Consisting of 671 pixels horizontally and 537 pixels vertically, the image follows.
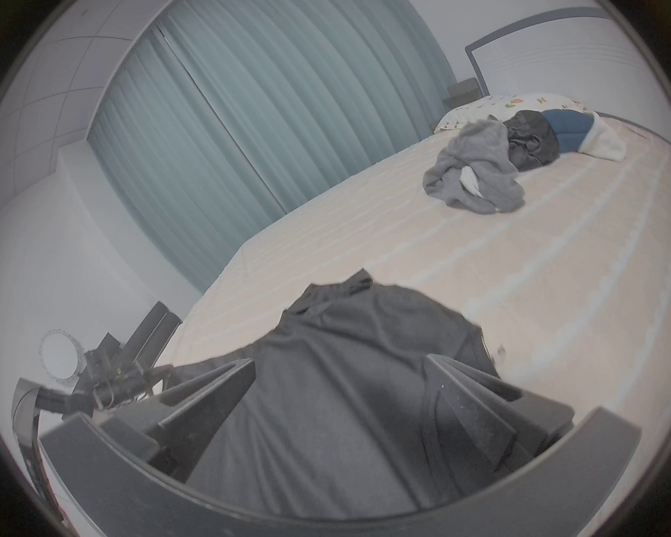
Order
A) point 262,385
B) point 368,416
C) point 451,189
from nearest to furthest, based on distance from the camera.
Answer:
point 368,416 → point 262,385 → point 451,189

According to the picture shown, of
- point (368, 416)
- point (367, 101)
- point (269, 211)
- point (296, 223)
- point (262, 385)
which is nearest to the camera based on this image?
point (368, 416)

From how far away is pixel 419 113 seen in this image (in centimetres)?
106.0

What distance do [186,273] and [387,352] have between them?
2594mm

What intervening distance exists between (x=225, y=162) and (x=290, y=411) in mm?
1701

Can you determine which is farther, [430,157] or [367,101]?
[367,101]

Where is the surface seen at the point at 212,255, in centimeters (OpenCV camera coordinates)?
(-131.3, -13.5, 178.4)

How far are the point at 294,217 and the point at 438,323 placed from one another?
0.933m

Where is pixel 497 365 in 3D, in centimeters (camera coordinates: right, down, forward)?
(13.0, 7.8, 11.1)

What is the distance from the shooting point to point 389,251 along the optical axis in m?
0.301

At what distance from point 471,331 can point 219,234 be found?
1.993 metres

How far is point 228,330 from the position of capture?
15.59 inches

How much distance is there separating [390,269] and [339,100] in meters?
1.372

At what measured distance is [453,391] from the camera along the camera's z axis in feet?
0.209

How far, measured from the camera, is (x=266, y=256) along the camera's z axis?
2.248 feet

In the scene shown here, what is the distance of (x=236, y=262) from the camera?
950mm

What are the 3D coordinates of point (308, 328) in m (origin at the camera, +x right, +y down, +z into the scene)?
(-0.038, 0.084, 0.252)

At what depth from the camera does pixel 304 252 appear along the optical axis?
1.612 feet

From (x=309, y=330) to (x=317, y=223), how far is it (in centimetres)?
46.3

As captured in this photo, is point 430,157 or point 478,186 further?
point 430,157

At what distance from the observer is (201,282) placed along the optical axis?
2.007m

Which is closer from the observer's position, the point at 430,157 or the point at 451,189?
the point at 451,189

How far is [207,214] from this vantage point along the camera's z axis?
4.976 ft
